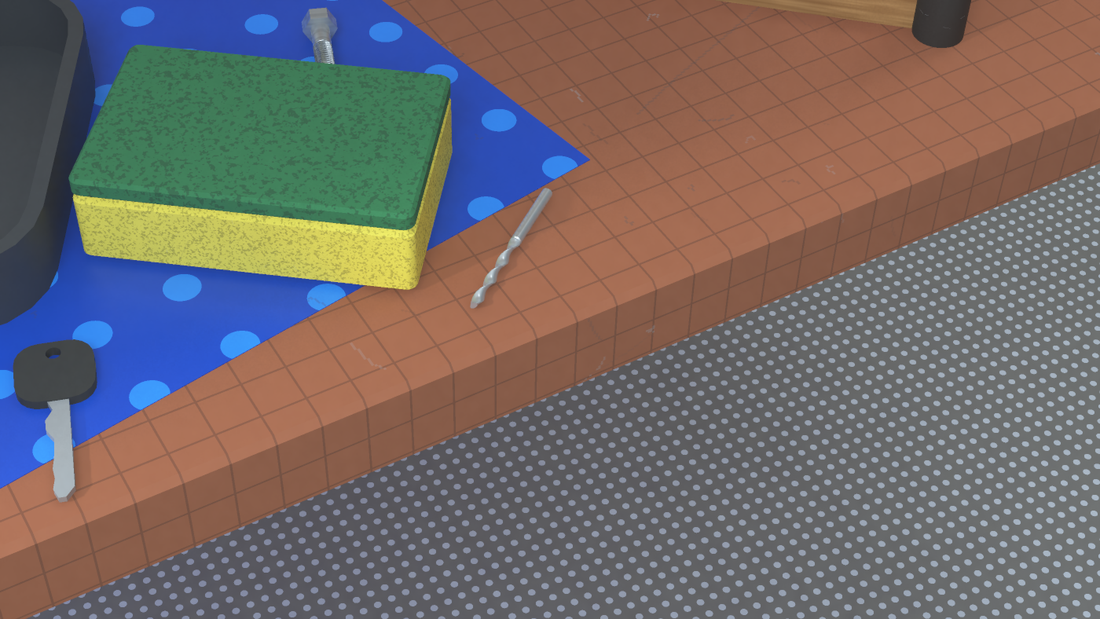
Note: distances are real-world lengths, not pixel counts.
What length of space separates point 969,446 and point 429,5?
879 millimetres

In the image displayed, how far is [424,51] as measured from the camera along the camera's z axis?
1.936 ft

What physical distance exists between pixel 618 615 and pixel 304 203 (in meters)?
0.823

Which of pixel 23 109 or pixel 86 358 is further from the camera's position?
pixel 23 109

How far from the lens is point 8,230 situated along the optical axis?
20.67 inches

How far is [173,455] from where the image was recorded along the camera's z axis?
1.554 feet

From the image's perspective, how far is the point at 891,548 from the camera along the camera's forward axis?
132.2 centimetres

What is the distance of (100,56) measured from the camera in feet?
1.919

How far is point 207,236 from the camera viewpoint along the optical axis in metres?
0.509

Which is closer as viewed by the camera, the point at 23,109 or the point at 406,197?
the point at 406,197

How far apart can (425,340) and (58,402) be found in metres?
0.096

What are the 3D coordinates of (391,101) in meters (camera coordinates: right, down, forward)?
(-0.044, -0.058, 0.527)

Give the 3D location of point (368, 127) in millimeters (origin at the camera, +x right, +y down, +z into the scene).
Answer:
(-50, -50, 519)

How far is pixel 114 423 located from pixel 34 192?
0.233 ft

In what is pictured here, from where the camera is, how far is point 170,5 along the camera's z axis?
60.4cm

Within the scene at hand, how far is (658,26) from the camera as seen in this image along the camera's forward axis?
0.602m
